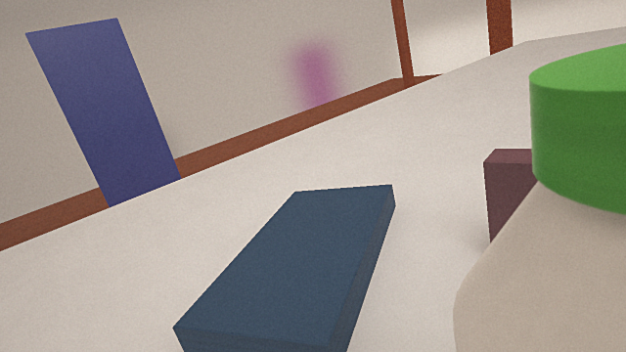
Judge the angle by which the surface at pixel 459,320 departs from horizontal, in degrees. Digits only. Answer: 59
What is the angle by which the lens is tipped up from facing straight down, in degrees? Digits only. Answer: 70
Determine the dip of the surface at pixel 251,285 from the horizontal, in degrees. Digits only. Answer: 0
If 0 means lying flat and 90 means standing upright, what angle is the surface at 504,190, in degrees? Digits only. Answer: 90
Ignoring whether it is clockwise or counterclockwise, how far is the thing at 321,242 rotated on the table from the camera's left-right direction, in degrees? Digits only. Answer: 69
